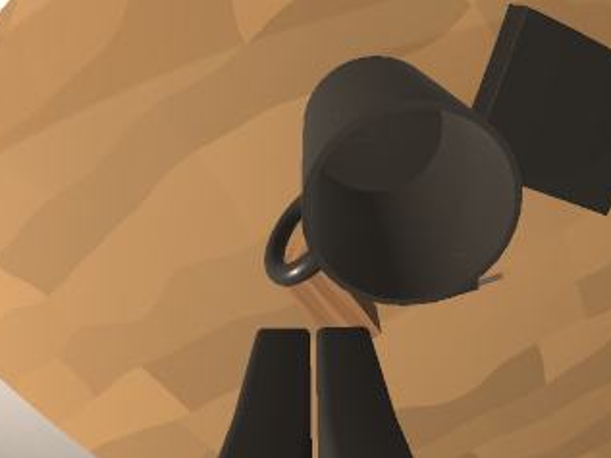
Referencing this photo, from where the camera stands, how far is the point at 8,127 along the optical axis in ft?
0.857

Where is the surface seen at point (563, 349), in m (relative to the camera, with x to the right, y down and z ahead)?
(0.213, 0.100, 0.348)

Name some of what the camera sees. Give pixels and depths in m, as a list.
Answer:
- block [330, 299]: 0.284 m
- mug [398, 187]: 0.277 m
- box [565, 108]: 0.231 m

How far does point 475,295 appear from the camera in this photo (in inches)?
12.58

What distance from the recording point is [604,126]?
234 mm

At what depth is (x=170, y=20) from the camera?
0.235 m

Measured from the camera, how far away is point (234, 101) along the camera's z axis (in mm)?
257

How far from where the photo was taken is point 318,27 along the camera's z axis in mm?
238

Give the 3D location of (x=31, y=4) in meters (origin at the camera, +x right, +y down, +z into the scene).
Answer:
(-0.160, -0.130, 0.226)

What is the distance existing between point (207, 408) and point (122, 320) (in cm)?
10.8

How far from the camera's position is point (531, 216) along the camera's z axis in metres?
0.290

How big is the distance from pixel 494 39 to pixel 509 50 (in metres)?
0.024

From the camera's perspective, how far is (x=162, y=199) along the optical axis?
285 mm
